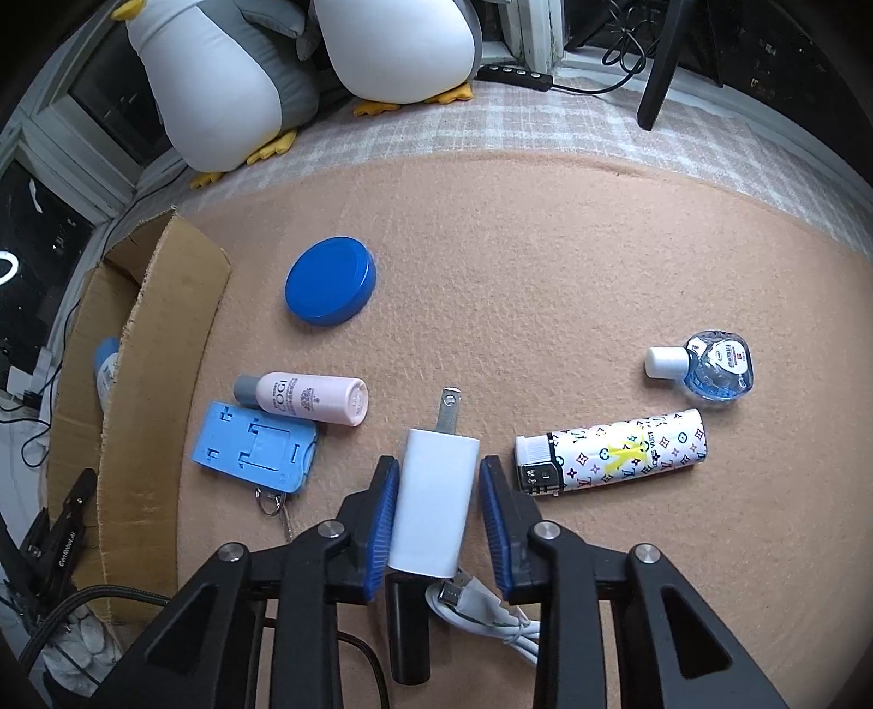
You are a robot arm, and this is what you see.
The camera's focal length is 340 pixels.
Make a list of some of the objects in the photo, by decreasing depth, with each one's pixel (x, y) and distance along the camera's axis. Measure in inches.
- blue round lid: [335, 277]; 6.2 in
- blue plastic case: [259, 448]; 5.7 in
- pink bottle: [343, 401]; 5.1 in
- colorful patterned lighter: [556, 463]; 4.6 in
- black cylindrical tube: [407, 610]; 4.3 in
- blue bottle: [715, 365]; 4.2 in
- white usb cable: [463, 602]; 3.9 in

